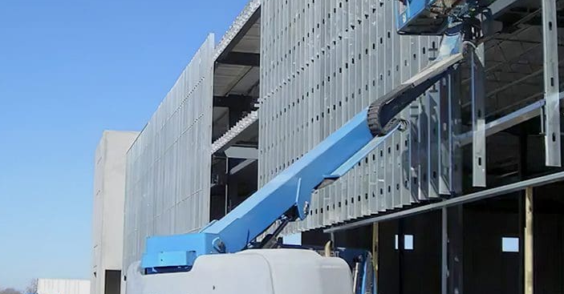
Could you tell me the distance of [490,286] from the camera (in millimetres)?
44886

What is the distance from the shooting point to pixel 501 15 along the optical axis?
22.6m

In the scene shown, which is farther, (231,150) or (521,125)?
(231,150)

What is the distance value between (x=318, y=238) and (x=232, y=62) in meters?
11.8

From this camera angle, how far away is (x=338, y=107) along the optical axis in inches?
815

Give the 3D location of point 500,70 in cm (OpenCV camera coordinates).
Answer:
(663, -232, 2858)

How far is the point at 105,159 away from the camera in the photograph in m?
68.0

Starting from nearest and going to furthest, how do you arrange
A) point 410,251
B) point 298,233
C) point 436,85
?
point 436,85
point 298,233
point 410,251

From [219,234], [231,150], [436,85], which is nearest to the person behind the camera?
[219,234]

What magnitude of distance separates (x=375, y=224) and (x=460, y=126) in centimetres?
423

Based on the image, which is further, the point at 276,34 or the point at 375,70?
the point at 276,34

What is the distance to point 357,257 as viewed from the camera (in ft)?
41.2

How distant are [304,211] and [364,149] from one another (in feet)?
8.87

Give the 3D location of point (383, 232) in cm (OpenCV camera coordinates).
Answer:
(444, 375, 4087)

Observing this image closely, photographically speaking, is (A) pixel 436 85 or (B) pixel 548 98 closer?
(B) pixel 548 98

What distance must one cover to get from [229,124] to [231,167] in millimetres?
3684

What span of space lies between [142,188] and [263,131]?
26.3 metres

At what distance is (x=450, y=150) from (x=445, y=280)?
92.7 inches

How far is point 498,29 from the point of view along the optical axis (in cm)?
1447

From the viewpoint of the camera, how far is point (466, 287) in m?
44.3

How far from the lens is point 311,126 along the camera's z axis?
22.8 meters

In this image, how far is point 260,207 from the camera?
10.7 m

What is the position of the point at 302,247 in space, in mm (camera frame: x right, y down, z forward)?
(248, 1261, 11608)
